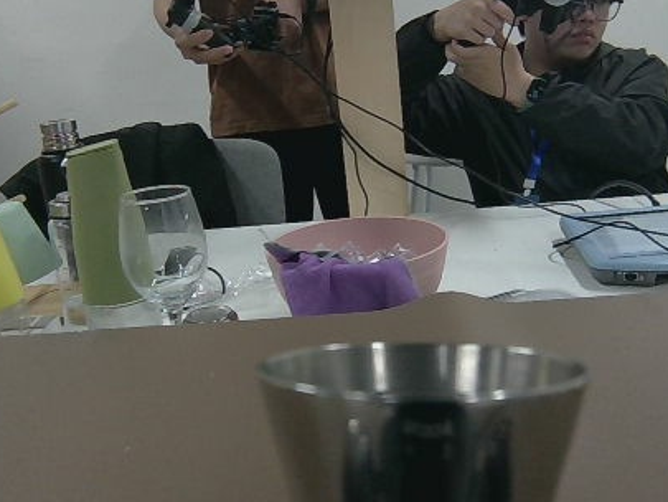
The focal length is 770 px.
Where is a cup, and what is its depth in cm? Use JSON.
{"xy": [421, 448], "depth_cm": 15.7}
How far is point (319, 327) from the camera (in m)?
0.576
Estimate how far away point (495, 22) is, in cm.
121.2
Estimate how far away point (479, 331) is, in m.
0.544
